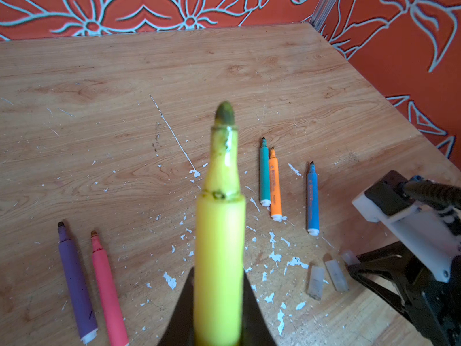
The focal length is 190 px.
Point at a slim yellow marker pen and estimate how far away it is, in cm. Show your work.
Position in the image: (222, 202)
Edges: (196, 223), (245, 224)
Size in the image = √((245 − 196)² + (224 − 223)²) = 49 px
Real size ≈ 1.4 cm
Depth = focal length × real size ÷ size in the image = 190 × 1.4 ÷ 49 = 5.4 cm
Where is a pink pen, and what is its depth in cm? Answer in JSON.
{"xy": [103, 273], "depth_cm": 21.4}
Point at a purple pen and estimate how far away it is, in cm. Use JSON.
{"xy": [84, 312], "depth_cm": 19.5}
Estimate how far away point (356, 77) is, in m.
0.53
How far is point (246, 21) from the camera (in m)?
0.58
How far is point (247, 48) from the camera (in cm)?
49.8
